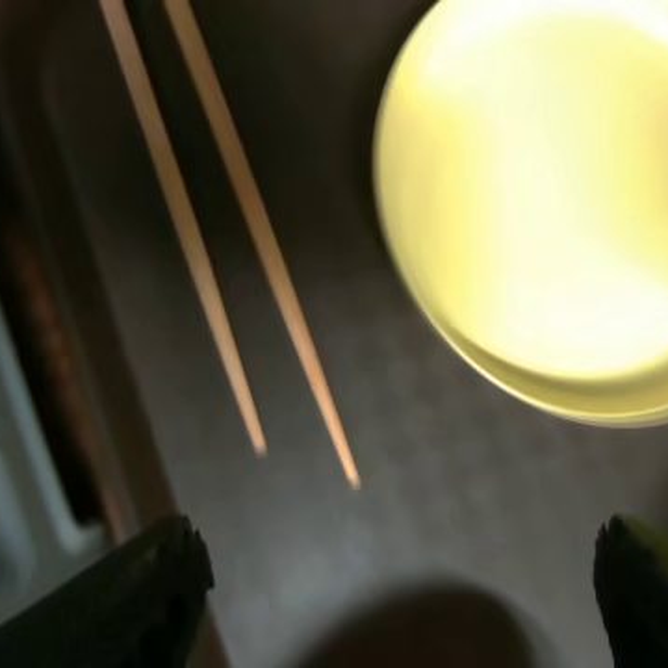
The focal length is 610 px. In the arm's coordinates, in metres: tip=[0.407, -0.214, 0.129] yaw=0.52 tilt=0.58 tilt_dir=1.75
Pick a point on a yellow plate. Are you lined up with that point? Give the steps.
Yellow plate: at (600, 195)
Going straight down, the gripper lands at: (311, 458)
Gap right in the picture: about 0.113 m
Gap up in the picture: about 0.105 m
Picture right, in the arm's axes = (cos(yaw), sin(yaw)) = (cos(0.52), sin(0.52)) = (0.868, 0.497)
Picture up, in the arm's axes = (-sin(yaw), cos(yaw)) = (-0.497, 0.868)
Move = gap right * picture right + gap up * picture up = 0.113 * (0.868, 0.497) + 0.105 * (-0.497, 0.868) = (0.046, 0.147) m
Goal = tip + move = (0.407, -0.214) + (0.046, 0.147) = (0.453, -0.067) m
Length of the move = sqrt(0.046^2 + 0.147^2) = 0.154 m
Lined up (within 0.02 m)? 0.154 >= 0.02, so no
